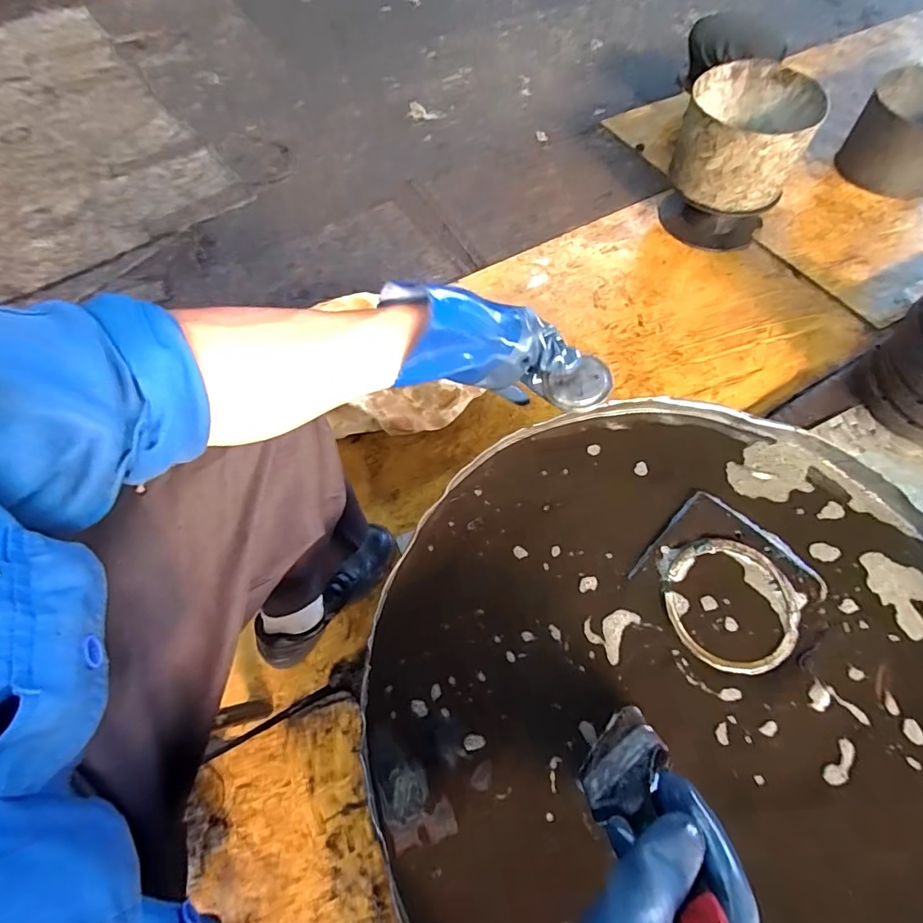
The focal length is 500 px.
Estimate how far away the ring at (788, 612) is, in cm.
47.0
